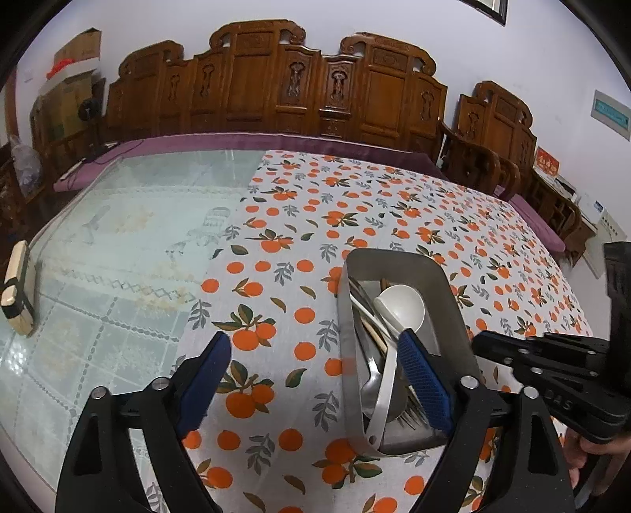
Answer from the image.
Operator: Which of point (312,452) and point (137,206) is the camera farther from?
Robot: Probably point (137,206).
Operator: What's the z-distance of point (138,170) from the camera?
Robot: Maybe 19.1 inches.
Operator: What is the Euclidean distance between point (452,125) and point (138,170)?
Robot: 60.1 inches or so.
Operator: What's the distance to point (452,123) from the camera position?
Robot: Around 42.1 inches.
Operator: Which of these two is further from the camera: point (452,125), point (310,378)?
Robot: I'd go with point (452,125).
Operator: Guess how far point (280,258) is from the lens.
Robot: Roughly 12.4 inches.
